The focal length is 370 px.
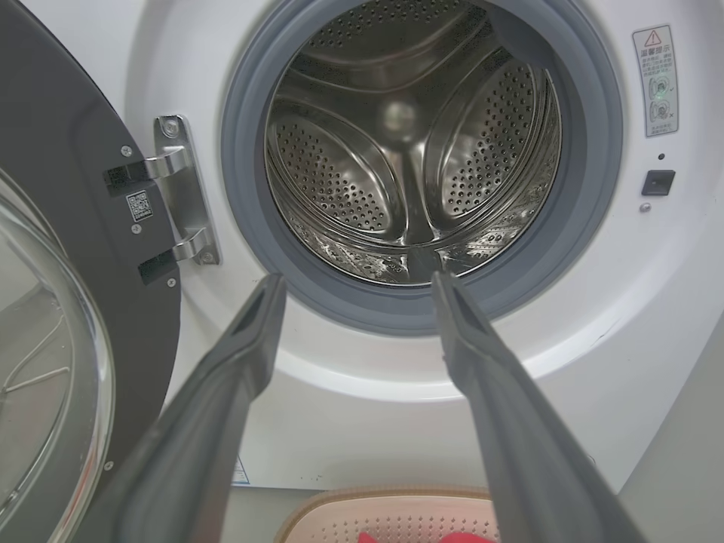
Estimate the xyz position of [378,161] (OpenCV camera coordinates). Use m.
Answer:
(0.031, -0.208, 0.696)

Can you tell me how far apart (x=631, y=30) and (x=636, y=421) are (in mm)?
424

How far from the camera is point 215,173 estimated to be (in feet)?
1.103

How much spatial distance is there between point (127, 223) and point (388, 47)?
0.512 meters

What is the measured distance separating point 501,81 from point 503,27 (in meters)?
0.380

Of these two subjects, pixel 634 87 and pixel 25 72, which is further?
pixel 634 87

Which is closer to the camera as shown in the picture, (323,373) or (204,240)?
(204,240)

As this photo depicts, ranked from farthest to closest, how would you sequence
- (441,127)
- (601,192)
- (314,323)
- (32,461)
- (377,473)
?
(441,127), (377,473), (314,323), (601,192), (32,461)

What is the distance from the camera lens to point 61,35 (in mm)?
268

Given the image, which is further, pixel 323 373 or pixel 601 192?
pixel 323 373

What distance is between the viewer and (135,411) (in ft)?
1.023

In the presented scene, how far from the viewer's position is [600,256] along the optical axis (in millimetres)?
350

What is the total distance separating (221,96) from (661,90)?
0.349 metres

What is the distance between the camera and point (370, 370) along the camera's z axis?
446 mm

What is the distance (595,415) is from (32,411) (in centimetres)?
54.0

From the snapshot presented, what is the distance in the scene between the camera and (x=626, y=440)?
0.458 metres

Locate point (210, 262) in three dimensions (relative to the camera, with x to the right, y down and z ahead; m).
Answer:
(-0.155, -0.009, 0.380)

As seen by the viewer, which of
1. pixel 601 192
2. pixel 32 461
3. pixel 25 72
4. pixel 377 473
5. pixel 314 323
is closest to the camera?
pixel 25 72

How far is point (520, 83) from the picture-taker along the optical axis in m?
0.634

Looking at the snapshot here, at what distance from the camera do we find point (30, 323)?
0.230 m

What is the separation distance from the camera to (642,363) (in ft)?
1.274

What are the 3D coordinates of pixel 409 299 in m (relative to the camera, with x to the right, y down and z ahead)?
(0.055, 0.033, 0.436)

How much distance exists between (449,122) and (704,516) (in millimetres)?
725
